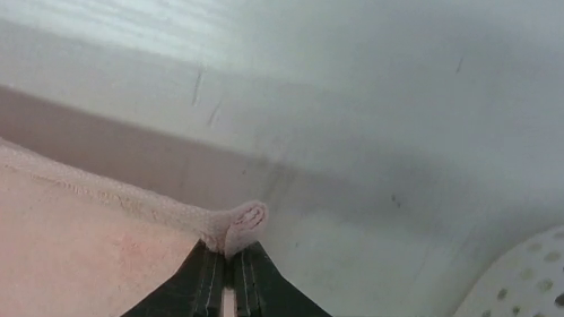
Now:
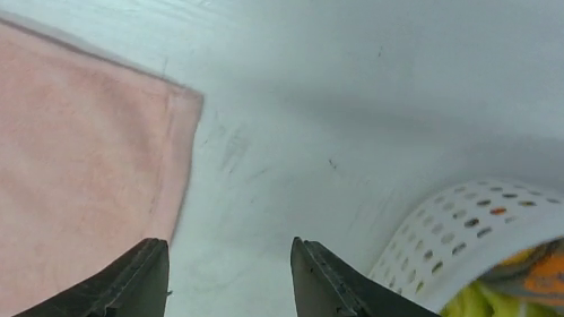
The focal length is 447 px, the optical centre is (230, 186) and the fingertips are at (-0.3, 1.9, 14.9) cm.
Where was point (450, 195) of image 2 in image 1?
[549, 242]
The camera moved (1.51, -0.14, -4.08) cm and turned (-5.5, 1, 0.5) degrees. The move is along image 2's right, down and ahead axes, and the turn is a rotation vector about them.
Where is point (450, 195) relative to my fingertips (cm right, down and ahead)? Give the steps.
Match in image 1: (549, 242)
Lens distortion: small
Without the rotation = (549, 242) rotated by (5.5, -1, -0.5) degrees = (535, 196)
Parallax in x = 535 - 450 = 85 px
Pixels from centre = 535 - 230 = 305 px
Depth = (focal length * move right - pixels from centre * move ahead) / parallax = (447 * 1.51 - 305 * (-4.08)) / 85 = (674.97 - (-1244.4)) / 85 = 1919.37 / 85 = 22.6 cm
Right of the camera = (x - centre x) * depth / focal length = (450 - 230) * 22.6 / 447 = 11.1 cm
Down from the camera = (y - centre y) * depth / focal length = (195 - 186) * 22.6 / 447 = 0.5 cm
Offset = (right, down, depth) - fingertips = (11.1, 0.5, 22.6) - (-0.3, 1.9, 14.9) = (11.4, -1.4, 7.7) cm
If I closed now, would that point be between the fingertips? no
